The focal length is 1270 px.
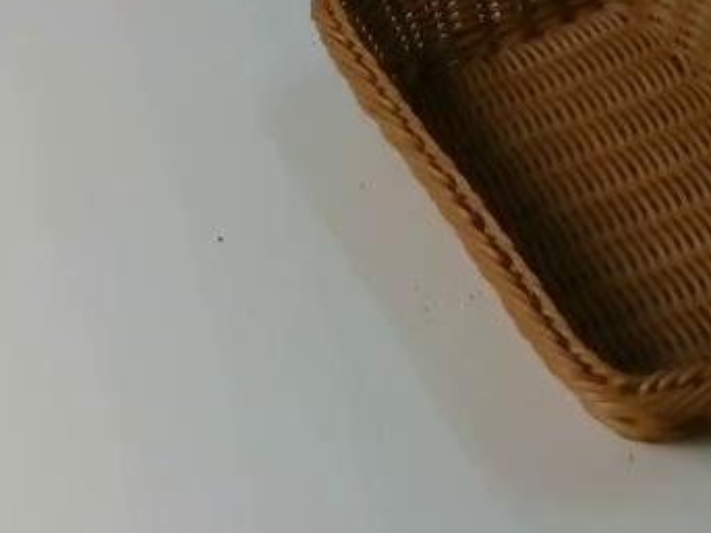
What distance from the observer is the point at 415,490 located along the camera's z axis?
0.480 m

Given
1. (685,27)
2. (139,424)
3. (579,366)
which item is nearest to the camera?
(579,366)

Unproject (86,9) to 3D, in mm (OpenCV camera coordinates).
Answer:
(-147, -140, 723)

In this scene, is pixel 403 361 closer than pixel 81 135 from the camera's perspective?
Yes

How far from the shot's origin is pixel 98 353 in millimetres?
546

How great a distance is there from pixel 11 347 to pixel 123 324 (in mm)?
48

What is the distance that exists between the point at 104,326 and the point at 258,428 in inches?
3.63

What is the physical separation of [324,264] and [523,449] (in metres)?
0.134

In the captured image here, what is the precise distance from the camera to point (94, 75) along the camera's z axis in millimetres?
681

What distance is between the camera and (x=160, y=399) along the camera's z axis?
1.720 feet

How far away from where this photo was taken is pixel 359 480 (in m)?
0.486

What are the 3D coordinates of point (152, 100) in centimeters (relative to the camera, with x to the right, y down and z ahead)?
(-10.3, -8.4, 66.2)

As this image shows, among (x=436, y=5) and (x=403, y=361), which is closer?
(x=403, y=361)

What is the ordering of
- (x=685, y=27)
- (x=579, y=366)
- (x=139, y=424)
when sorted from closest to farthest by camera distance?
(x=579, y=366) → (x=139, y=424) → (x=685, y=27)

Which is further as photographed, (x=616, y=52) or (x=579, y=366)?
(x=616, y=52)

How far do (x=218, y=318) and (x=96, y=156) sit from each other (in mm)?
130

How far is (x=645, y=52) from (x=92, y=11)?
30.2 centimetres

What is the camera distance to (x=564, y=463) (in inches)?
18.94

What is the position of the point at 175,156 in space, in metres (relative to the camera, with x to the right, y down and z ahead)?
(-0.087, -0.053, 0.631)

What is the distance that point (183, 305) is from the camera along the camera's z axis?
560 millimetres

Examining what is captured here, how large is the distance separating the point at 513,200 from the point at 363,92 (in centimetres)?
8.2

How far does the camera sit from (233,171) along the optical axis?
0.619 metres

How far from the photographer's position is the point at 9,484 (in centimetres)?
50.2
